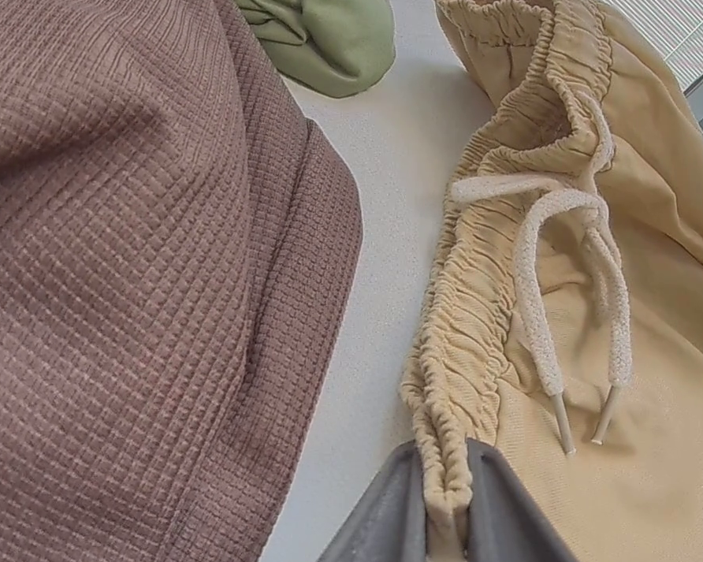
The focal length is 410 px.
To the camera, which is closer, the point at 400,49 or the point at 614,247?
the point at 614,247

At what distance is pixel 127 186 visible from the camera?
0.072 m

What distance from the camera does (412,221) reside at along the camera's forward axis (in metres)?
0.144

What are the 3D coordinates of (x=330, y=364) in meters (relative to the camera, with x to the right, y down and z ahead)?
(-0.006, 0.022, 0.107)

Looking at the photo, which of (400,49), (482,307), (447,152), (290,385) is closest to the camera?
(290,385)

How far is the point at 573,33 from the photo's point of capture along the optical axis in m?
0.120

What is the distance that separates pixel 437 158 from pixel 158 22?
12.0cm

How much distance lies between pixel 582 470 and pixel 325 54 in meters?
0.183

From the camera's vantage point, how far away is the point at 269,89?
0.126 m

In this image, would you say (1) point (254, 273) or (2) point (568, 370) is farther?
(2) point (568, 370)

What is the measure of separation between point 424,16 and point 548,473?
0.281m

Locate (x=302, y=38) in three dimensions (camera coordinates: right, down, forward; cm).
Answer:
(-2.4, -9.9, 15.3)

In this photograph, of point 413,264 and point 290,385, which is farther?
point 413,264

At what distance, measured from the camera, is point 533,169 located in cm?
13.2

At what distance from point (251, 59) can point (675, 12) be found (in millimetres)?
1403

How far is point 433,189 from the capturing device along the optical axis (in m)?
0.157

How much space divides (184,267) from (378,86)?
0.465 feet

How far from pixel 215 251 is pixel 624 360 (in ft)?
0.433

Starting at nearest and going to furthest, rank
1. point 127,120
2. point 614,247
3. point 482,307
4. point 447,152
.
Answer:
point 127,120, point 482,307, point 614,247, point 447,152

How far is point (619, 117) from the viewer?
132 mm

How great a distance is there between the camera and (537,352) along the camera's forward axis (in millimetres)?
111

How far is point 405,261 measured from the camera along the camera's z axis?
133mm

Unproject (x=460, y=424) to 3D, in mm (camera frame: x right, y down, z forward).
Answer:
(23, 32, 85)
